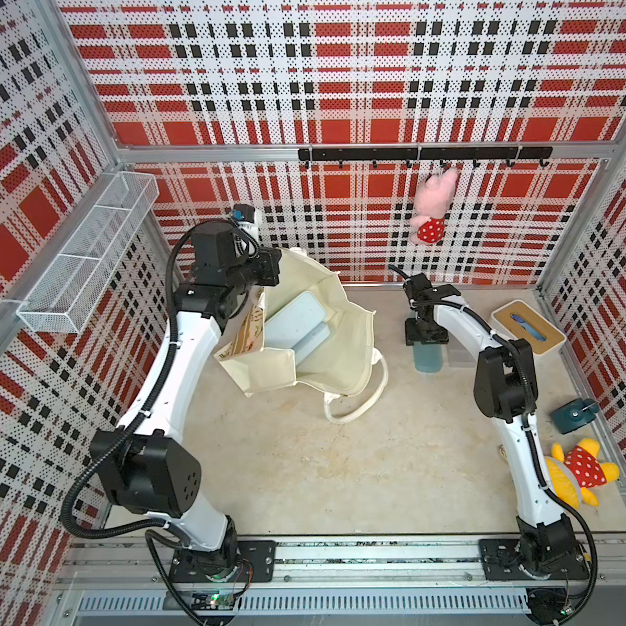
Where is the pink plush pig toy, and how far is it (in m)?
(428, 225), 0.997 m
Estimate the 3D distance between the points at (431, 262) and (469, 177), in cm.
31.0
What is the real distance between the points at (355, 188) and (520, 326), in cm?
59.5
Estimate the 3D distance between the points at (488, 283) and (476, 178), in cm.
39.0
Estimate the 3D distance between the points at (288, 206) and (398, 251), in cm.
37.0
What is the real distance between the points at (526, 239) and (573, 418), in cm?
55.6
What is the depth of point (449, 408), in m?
0.96
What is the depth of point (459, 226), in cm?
112.5
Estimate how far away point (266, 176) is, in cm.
98.6
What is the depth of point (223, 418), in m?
0.95
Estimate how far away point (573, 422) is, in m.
0.86
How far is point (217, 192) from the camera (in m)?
1.02
